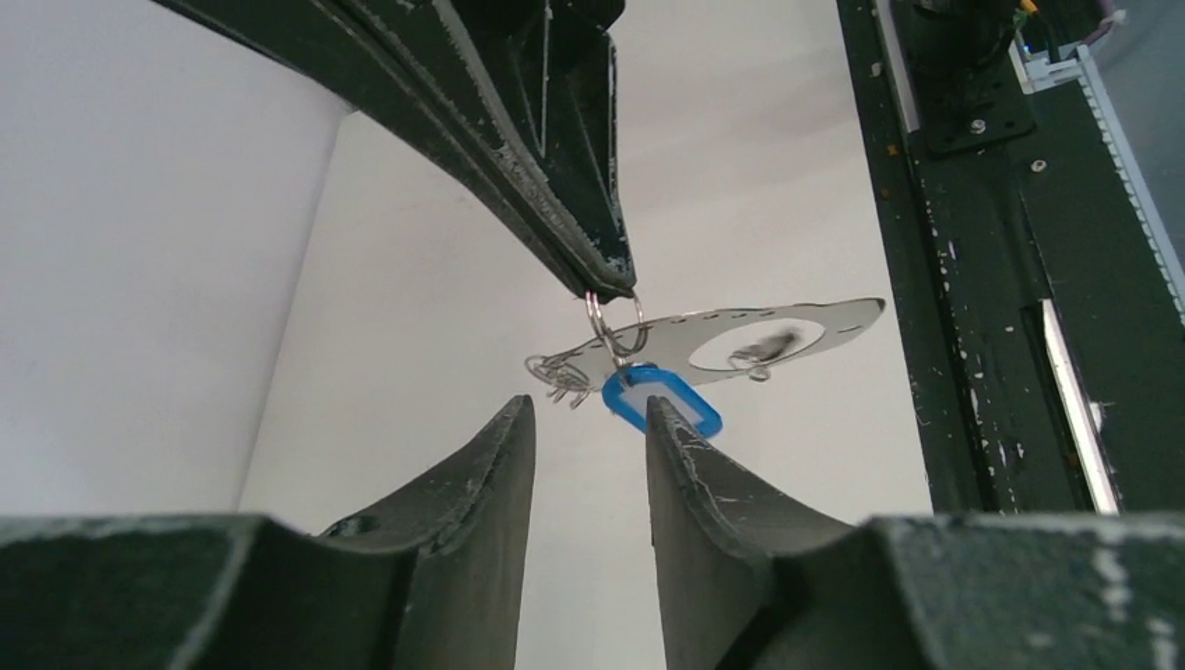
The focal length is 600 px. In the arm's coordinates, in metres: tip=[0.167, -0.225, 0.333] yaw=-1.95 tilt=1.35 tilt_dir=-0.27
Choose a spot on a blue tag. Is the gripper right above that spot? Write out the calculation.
Blue tag: at (639, 383)
Going straight down, the gripper lands at: (805, 544)
Error right in the picture ≈ 0.009 m (measured in the arm's xy plane; from this camera angle, the point appears left of the landing spot)
Error up in the picture ≈ 0.010 m
Picture right, in the arm's axes = (cos(yaw), sin(yaw)) = (cos(-1.95), sin(-1.95)) = (-0.370, -0.929)
Picture up, in the arm's axes = (-sin(yaw), cos(yaw)) = (0.929, -0.370)
Move = error right × picture right + error up × picture up = 0.009 × (-0.370, -0.929) + 0.010 × (0.929, -0.370) = (0.006, -0.012) m
Target = tip + move = (0.167, -0.225) + (0.006, -0.012) = (0.173, -0.237) m
Length of the move = √(0.006² + (-0.012)²) = 0.013 m
Lined up (within 0.02 m)? 0.013 < 0.02, so yes
